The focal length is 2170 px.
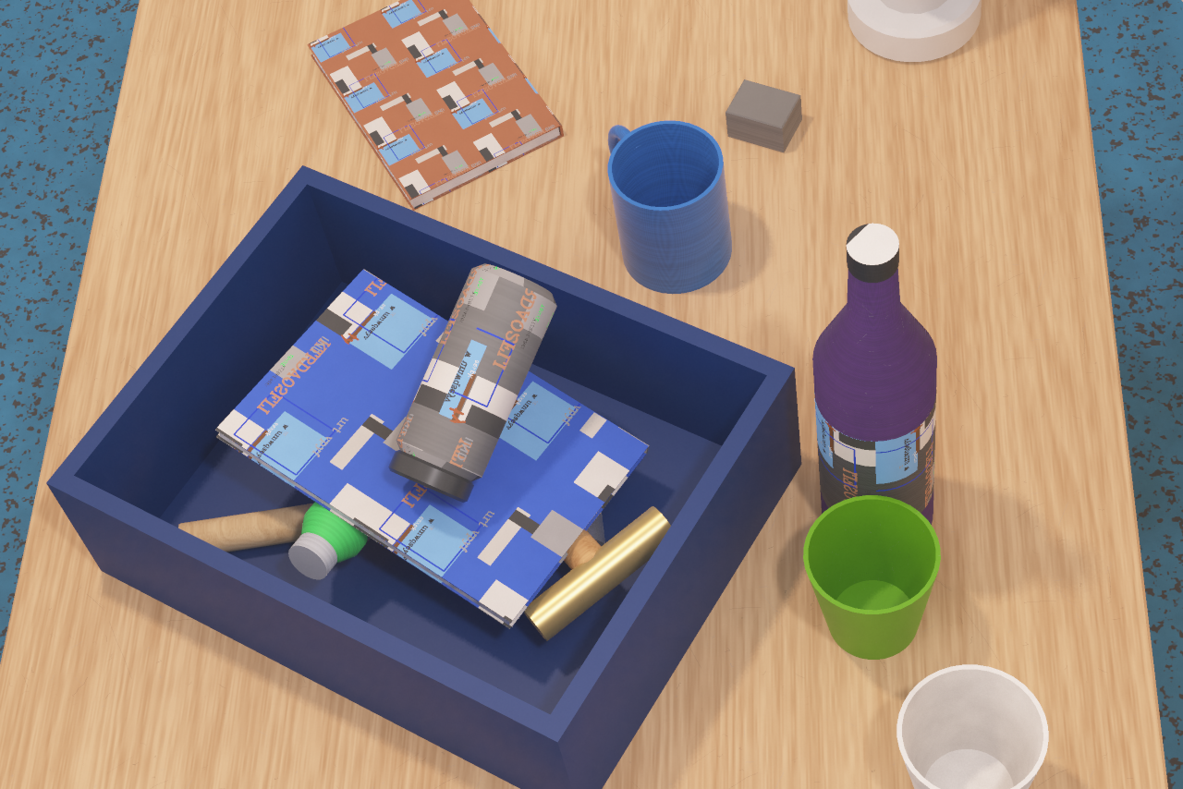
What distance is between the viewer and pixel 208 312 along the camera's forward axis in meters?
1.50

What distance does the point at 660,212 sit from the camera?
1.53 m

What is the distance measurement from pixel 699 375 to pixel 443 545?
0.21 meters

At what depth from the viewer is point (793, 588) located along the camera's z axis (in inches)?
57.53

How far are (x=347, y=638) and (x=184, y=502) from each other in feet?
0.85

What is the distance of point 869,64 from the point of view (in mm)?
1711

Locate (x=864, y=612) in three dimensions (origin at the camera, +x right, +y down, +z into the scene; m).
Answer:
(0.170, 0.136, 1.346)

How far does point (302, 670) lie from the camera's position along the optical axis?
1.46 meters

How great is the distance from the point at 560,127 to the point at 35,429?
1016 millimetres

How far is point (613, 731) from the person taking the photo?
1372 millimetres

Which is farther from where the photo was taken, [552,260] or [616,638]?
[552,260]

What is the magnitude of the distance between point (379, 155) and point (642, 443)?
38.7 cm

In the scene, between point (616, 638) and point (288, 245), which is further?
point (288, 245)

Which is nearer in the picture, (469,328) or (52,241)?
(469,328)

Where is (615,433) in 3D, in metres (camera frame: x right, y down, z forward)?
(0.017, 0.027, 1.476)

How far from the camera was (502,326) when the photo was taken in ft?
4.56

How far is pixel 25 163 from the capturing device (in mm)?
2700
